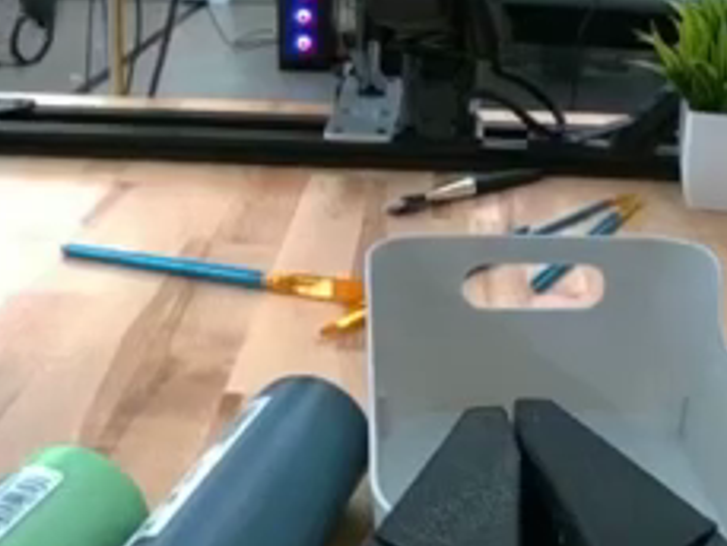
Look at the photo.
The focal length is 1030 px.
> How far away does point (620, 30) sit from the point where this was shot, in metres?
The camera is 1.140 metres from point (620, 30).
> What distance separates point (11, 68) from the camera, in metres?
About 3.677 metres.
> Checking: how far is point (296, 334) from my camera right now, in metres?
Looks like 0.510 metres.
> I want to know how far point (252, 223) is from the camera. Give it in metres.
I'd say 0.638 metres.
